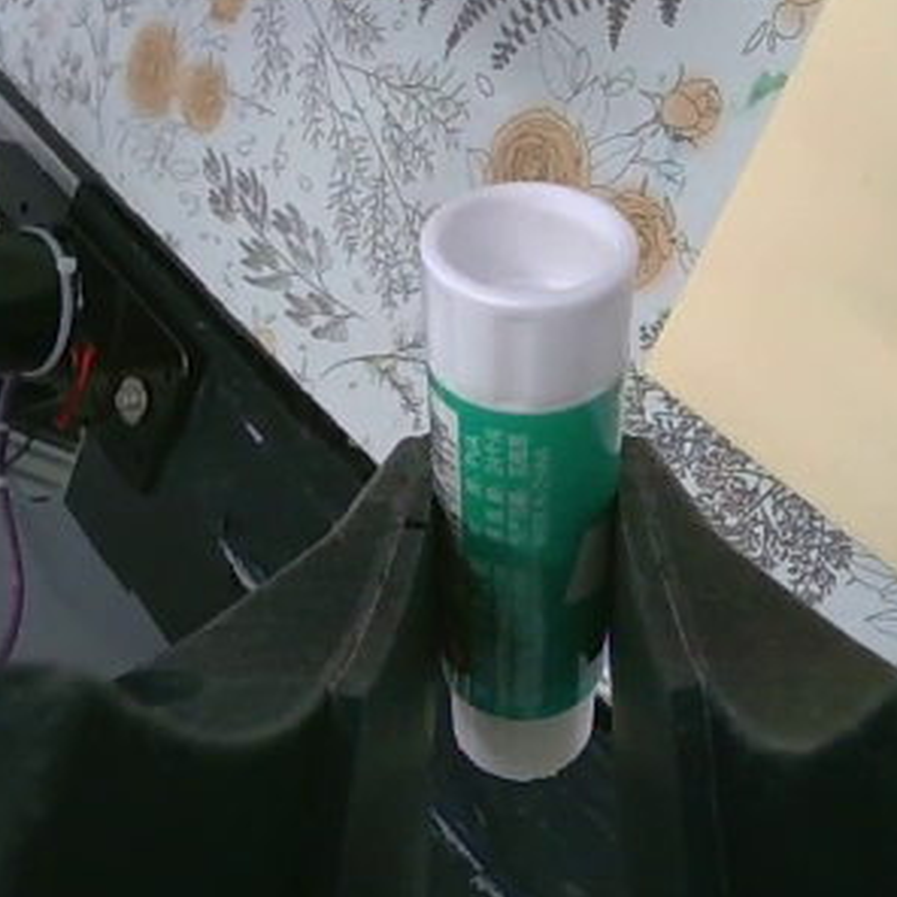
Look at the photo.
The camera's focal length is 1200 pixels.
| the glue stick @ [525, 262] depth (from camera) | 0.11 metres. |
| the glue stick @ [525, 262] physical width | 0.02 metres. |
